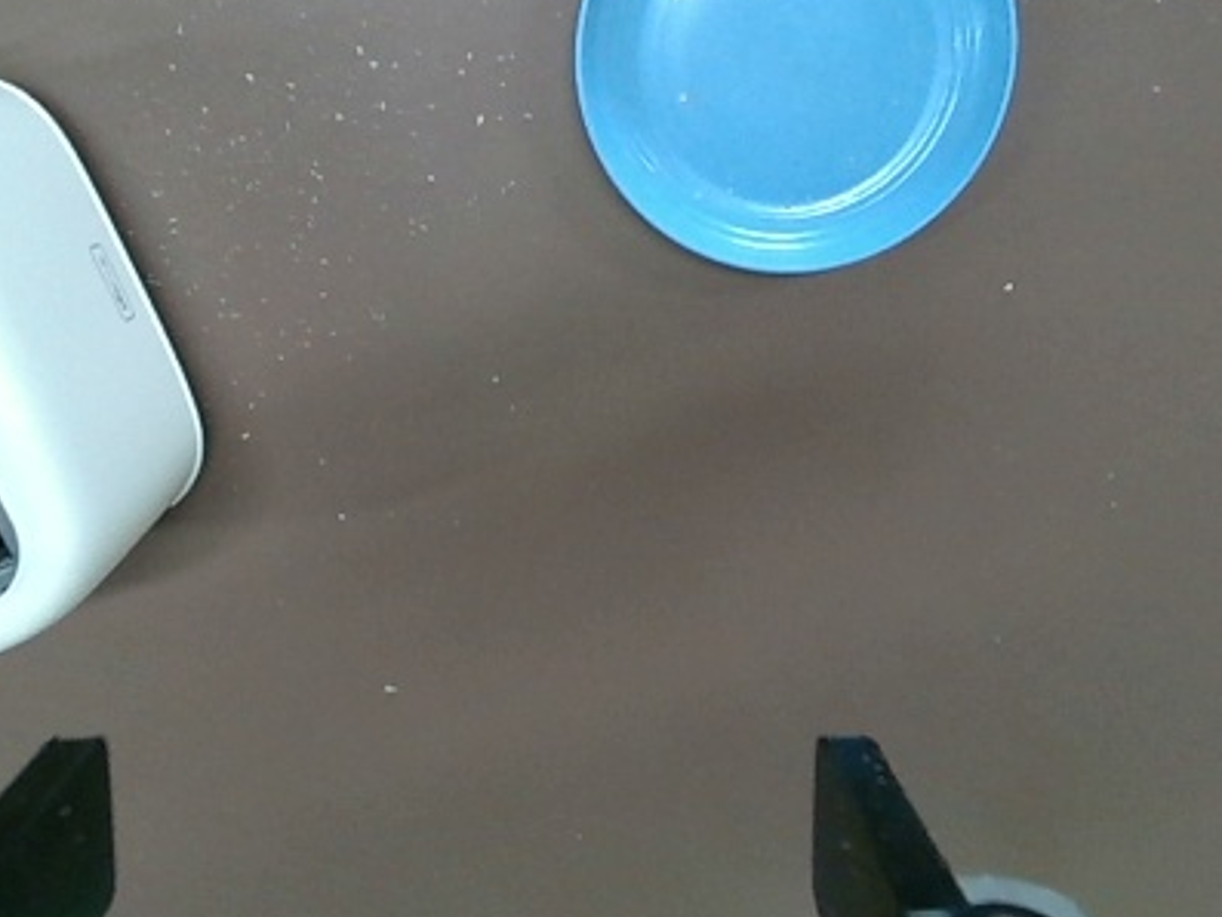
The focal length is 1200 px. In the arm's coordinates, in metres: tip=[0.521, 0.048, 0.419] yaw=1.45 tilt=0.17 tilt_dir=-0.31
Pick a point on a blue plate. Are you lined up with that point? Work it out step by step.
Blue plate: pixel (795, 53)
Where the gripper would land: (549, 220)
Error right in the picture ≈ 0.116 m
Error up in the picture ≈ 0.077 m
Picture right, in the arm's axes = (cos(yaw), sin(yaw)) = (cos(1.45), sin(1.45)) = (0.121, 0.993)
Picture up, in the arm's axes = (-sin(yaw), cos(yaw)) = (-0.993, 0.121)
Move = error right × picture right + error up × picture up = 0.116 × (0.121, 0.993) + 0.077 × (-0.993, 0.121) = (-0.062, 0.125) m
New position = tip + move = (0.521, 0.048) + (-0.062, 0.125) = (0.459, 0.173) m
Distance to move = √((-0.062)² + 0.125²) = 0.140 m
Lined up (within 0.02 m)? 0.140 ≥ 0.02, so no
